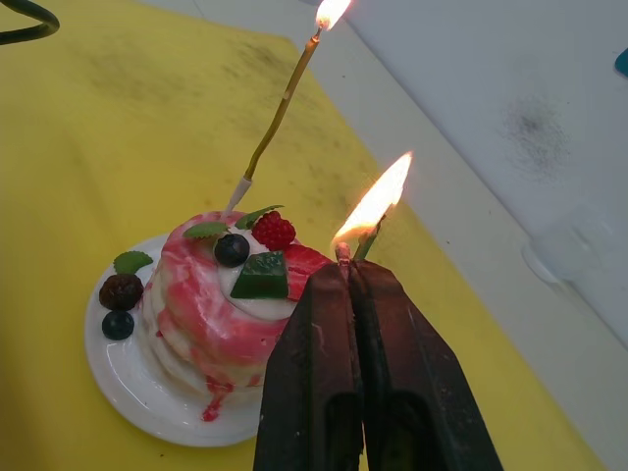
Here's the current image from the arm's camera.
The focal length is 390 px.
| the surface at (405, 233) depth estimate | 0.40m |
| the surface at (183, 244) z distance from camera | 0.17m |
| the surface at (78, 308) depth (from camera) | 0.20m |
